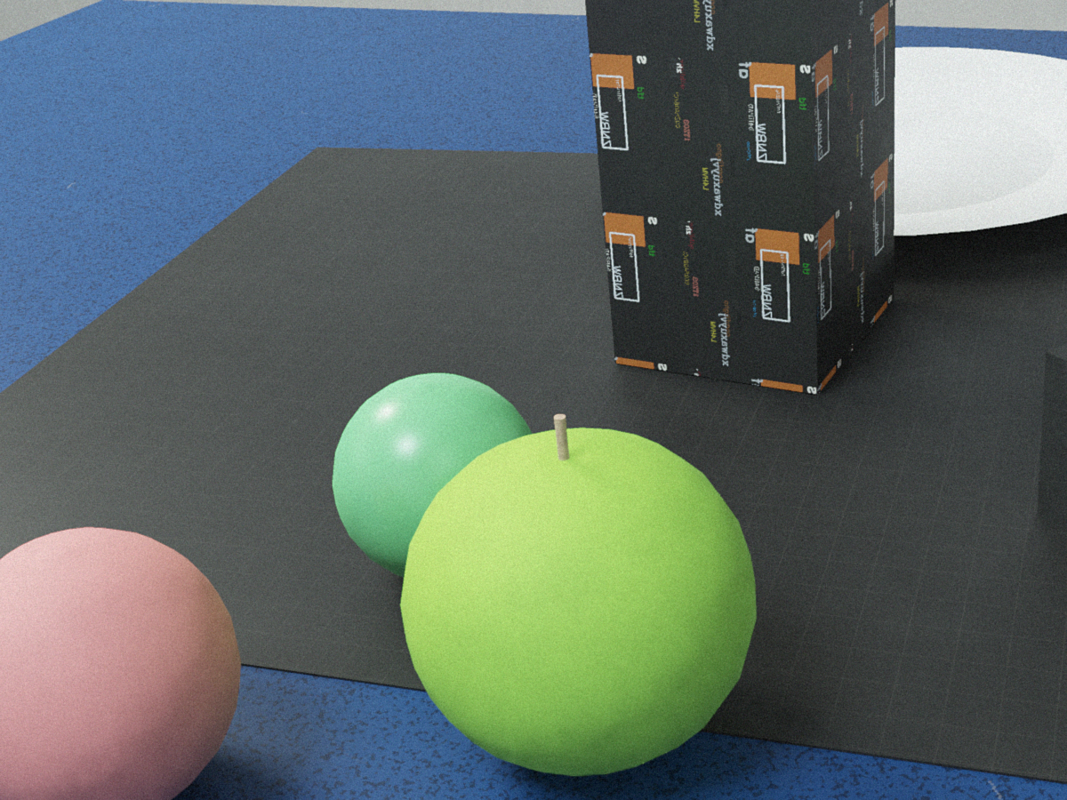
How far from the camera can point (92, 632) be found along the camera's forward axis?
1.115ft

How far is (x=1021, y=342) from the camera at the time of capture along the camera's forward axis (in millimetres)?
540

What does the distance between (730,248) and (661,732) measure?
0.208 meters

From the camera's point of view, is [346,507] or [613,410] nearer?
[346,507]

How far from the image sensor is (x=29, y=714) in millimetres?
336

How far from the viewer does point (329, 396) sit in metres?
0.555

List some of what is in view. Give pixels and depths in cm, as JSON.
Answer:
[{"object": "ball", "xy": [110, 668], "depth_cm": 33.9}]

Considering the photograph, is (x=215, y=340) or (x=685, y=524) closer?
(x=685, y=524)

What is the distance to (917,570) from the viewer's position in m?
0.430

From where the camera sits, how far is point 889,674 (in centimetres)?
39.3

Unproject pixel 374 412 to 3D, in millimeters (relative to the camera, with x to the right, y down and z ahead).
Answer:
(-42, 3, 425)

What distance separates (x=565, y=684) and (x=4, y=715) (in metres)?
0.117

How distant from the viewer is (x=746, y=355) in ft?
1.727

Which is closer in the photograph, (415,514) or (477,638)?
(477,638)

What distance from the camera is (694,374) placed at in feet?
1.771

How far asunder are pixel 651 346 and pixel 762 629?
0.152 m

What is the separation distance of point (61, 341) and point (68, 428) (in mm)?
77

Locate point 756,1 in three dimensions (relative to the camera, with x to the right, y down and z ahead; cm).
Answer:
(6.4, -11.5, 46.9)
